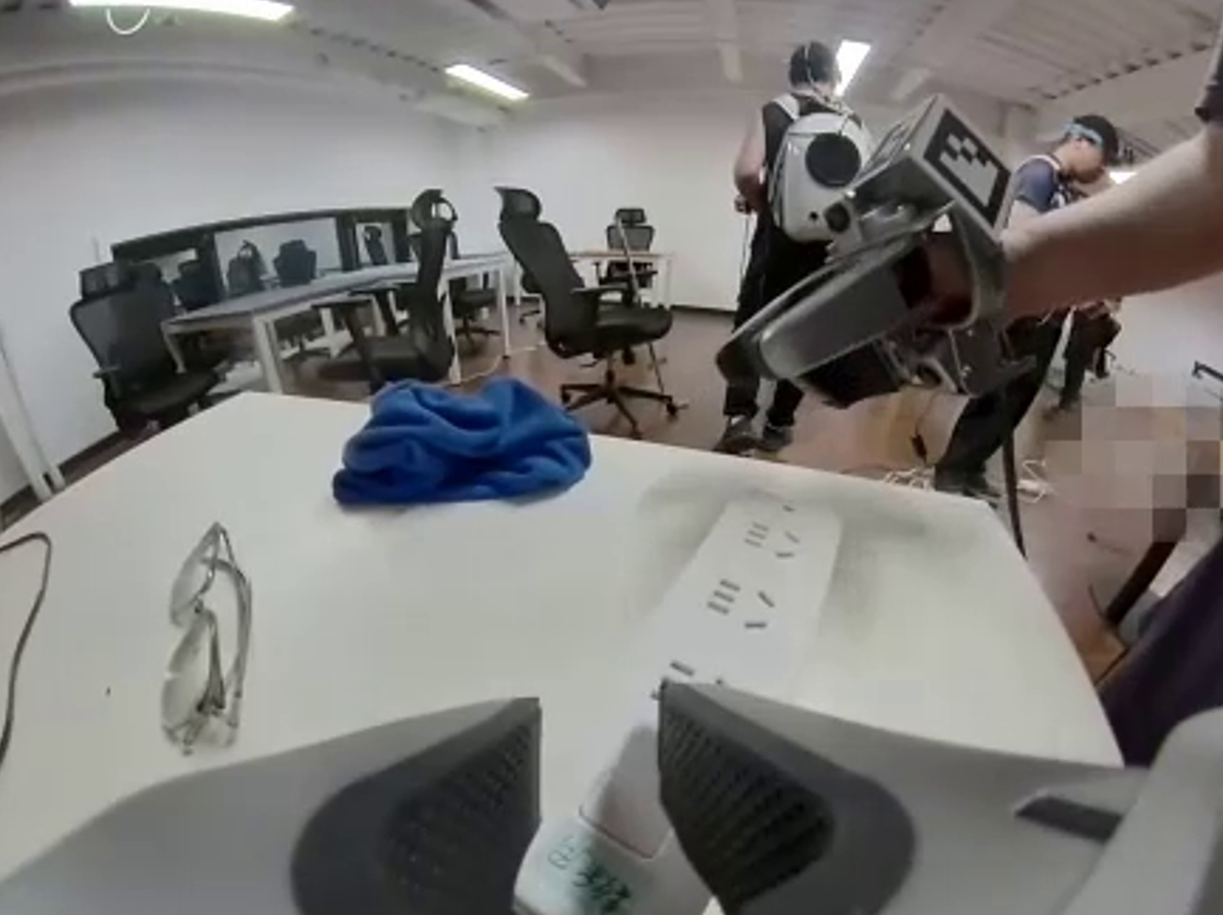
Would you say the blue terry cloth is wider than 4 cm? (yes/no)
yes

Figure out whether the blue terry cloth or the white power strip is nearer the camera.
the white power strip

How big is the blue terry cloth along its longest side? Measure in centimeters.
about 15.2 cm

